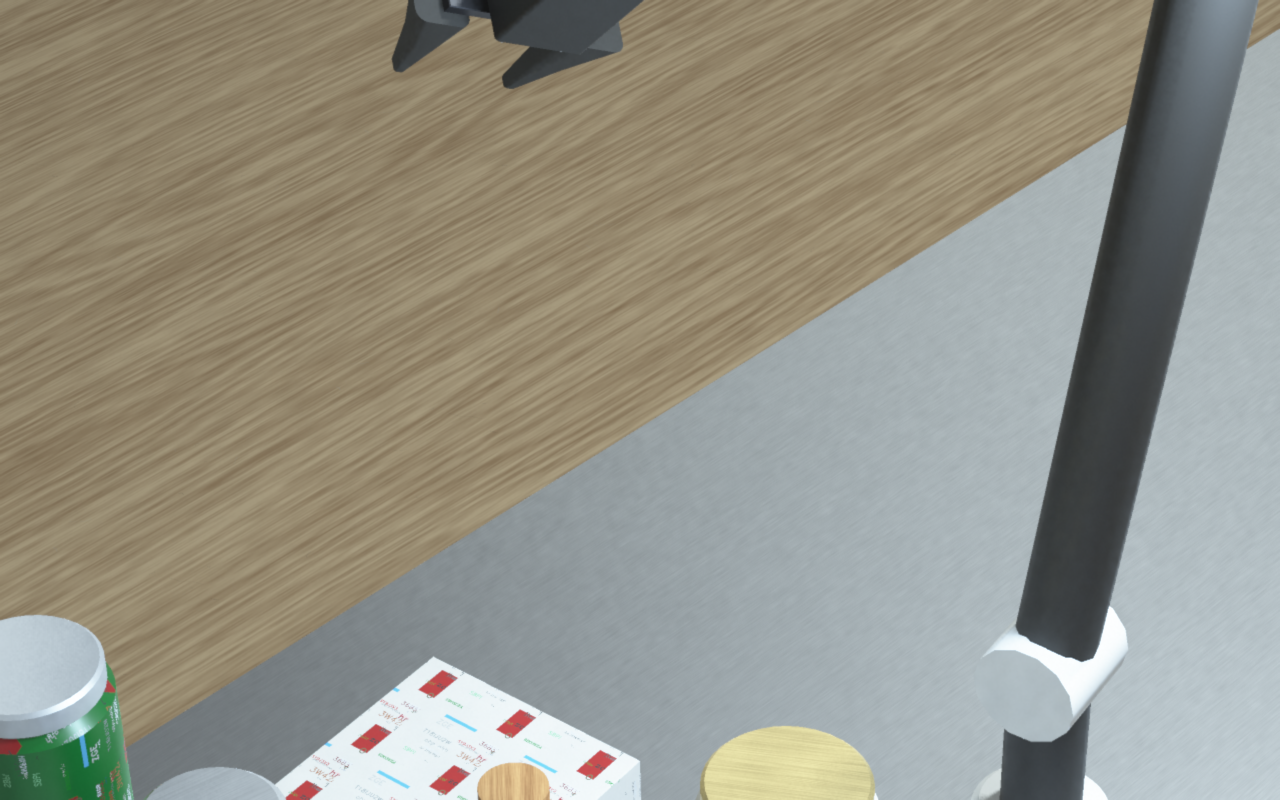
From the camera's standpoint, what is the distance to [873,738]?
5.479 feet

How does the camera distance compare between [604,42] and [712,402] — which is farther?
[712,402]

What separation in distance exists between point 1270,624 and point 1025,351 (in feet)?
0.944

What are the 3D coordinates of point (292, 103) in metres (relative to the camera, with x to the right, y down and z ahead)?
(-0.430, -0.366, 3.901)

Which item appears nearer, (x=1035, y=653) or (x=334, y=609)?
(x=1035, y=653)

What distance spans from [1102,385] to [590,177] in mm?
2385

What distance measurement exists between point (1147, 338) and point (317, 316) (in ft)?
7.307

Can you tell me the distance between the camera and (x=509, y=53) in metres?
3.992

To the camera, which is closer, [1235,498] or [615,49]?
[615,49]

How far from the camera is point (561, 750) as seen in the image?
5.235 ft

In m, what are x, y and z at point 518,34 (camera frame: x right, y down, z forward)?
(-0.057, -0.171, 1.474)

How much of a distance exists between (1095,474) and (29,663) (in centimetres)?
51.1

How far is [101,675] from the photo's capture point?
150.0 centimetres

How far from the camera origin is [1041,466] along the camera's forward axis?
6.104ft

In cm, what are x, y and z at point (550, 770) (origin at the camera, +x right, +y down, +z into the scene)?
(-4.5, 18.6, 158.4)

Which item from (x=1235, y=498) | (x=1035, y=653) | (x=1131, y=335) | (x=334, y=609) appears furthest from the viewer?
(x=334, y=609)

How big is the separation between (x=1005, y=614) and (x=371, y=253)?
6.431 feet

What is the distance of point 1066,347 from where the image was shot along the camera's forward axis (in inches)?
77.14

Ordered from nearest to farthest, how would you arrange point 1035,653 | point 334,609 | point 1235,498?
1. point 1035,653
2. point 1235,498
3. point 334,609

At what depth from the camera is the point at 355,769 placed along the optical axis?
5.207 feet

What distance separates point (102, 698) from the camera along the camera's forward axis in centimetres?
150.6

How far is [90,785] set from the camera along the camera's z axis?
1.510 metres

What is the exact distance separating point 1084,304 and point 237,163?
1.960 m
